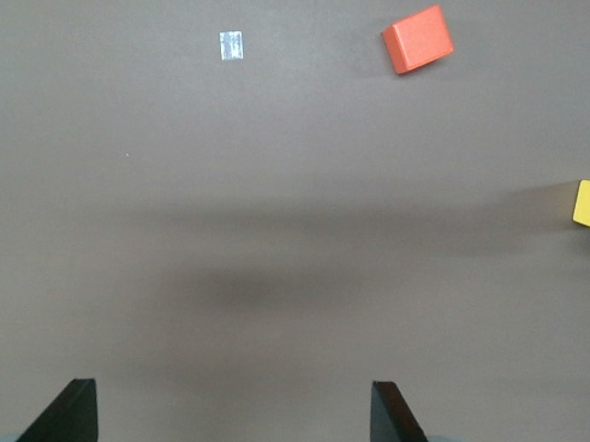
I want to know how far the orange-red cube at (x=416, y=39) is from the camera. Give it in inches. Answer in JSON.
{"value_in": 18.5}

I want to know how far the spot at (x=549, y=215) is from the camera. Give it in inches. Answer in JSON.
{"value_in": 22.3}

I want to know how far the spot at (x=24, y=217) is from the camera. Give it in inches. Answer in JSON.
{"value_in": 21.6}

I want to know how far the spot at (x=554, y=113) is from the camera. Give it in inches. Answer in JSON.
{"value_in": 21.3}

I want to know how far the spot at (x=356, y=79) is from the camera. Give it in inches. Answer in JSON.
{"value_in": 20.7}

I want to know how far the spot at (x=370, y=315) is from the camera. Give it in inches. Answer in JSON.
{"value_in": 23.2}

